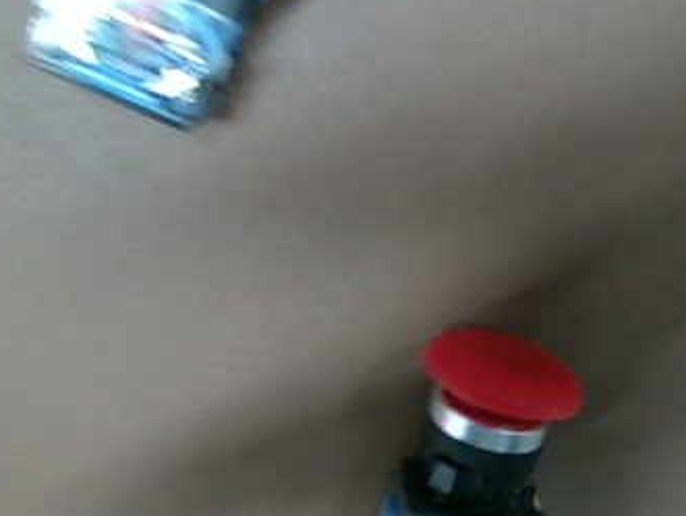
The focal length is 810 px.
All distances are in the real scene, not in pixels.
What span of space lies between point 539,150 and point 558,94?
14 millimetres

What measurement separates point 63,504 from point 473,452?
4.22 inches

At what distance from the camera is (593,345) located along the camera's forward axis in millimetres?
203

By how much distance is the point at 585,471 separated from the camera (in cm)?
21.0

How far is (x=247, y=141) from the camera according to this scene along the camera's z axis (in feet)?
0.629

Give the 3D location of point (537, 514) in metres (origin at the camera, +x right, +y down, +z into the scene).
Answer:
(0.049, 0.065, 0.196)

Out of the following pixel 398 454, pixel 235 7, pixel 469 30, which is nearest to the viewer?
pixel 235 7

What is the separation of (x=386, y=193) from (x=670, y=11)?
0.263ft

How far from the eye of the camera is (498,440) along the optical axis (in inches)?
6.98

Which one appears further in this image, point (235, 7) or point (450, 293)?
point (450, 293)

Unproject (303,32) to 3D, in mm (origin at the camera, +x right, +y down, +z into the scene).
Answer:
(-9, -52, 187)

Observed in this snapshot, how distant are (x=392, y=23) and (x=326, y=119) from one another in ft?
0.088

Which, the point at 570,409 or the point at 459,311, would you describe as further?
the point at 459,311

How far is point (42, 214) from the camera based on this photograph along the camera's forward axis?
195 millimetres

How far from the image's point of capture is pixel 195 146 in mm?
192

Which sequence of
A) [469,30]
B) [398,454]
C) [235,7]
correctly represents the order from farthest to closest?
1. [398,454]
2. [469,30]
3. [235,7]

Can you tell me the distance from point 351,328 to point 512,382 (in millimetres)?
44

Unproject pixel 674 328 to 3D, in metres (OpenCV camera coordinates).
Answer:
(0.087, 0.018, 0.202)

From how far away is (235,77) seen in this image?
0.619 ft

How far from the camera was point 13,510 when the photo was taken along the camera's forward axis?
0.210 metres

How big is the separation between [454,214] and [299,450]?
7.3cm

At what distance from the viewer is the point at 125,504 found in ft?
0.690

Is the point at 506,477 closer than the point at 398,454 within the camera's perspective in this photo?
Yes
